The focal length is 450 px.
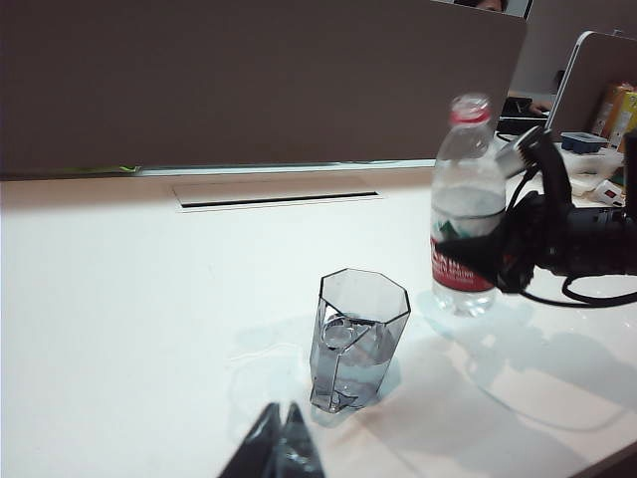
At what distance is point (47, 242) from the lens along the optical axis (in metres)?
0.593

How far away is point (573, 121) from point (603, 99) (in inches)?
4.07

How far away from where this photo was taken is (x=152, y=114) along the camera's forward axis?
2.531ft

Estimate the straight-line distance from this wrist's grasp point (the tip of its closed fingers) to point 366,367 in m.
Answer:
0.298

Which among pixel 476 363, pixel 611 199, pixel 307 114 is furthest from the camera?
pixel 611 199

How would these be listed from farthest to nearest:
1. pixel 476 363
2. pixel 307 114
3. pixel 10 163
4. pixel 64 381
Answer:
pixel 307 114 → pixel 10 163 → pixel 476 363 → pixel 64 381

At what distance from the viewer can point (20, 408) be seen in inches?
14.45

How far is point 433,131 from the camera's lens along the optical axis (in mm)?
1054

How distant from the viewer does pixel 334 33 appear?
82.5 centimetres

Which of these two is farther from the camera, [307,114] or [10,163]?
[307,114]

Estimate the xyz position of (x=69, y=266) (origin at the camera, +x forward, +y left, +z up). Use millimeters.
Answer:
(551, 313, -32)

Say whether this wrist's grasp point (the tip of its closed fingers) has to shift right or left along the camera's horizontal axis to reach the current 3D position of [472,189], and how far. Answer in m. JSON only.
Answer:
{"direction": "right", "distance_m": 0.141}

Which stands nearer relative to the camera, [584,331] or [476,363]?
[476,363]

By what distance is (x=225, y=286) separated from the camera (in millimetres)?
557

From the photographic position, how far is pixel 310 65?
83.9cm

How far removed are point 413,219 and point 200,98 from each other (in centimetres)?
43.2

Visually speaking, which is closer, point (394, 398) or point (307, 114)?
point (394, 398)

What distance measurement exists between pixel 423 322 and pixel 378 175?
1.723ft

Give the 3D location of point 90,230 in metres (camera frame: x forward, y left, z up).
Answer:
(0.634, 0.330, 0.013)

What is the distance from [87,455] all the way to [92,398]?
0.057m

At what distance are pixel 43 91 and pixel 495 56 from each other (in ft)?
2.901

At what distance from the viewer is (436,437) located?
397 millimetres

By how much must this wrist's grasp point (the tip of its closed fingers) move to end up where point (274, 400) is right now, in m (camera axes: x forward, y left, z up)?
(0.315, 0.038, -0.107)

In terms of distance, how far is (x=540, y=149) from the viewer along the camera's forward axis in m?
0.393

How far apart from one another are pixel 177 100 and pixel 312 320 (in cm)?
48.2

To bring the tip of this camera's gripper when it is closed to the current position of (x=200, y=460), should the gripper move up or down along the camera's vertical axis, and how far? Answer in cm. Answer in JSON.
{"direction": "down", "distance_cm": 13.1}

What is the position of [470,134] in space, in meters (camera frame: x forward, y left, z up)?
(0.408, -0.129, 0.095)
